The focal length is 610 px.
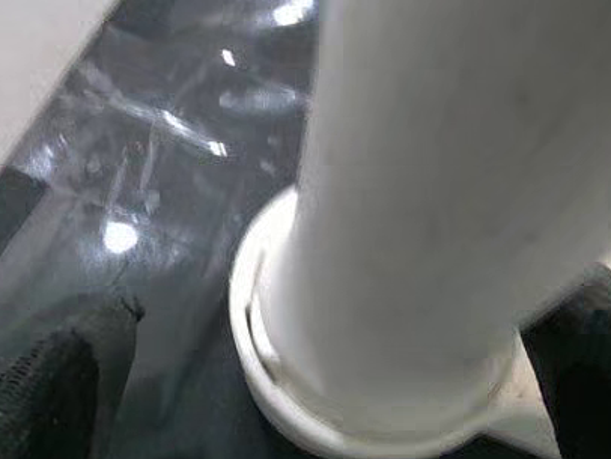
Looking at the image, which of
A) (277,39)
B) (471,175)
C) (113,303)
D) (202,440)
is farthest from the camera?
(277,39)

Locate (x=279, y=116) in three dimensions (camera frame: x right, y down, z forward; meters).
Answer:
(-0.008, -0.033, 0.179)

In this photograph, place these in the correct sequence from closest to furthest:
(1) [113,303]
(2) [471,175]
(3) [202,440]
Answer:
(2) [471,175] < (1) [113,303] < (3) [202,440]

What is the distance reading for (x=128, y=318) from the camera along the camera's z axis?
0.319 ft

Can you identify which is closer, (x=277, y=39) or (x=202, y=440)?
(x=202, y=440)

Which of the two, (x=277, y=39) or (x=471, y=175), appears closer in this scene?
(x=471, y=175)

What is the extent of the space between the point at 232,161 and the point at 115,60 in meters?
0.050

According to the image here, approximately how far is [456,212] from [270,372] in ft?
0.198

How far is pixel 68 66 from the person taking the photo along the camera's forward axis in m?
0.180

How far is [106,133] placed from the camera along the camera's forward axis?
0.171 m

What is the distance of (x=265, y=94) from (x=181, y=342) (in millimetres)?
78

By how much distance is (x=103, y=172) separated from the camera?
16.6cm

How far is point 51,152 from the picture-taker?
16.7 cm

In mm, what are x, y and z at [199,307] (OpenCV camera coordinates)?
(-27, 20, 152)

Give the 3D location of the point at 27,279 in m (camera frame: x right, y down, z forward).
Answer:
(-0.070, 0.013, 0.150)

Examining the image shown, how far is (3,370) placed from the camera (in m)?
0.067

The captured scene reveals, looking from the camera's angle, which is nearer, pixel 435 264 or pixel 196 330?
pixel 435 264

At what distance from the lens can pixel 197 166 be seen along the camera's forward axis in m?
0.169

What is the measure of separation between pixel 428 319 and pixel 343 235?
0.054ft

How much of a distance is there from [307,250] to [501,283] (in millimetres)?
25

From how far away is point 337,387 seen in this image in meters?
0.101

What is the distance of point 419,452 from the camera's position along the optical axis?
11.0 cm
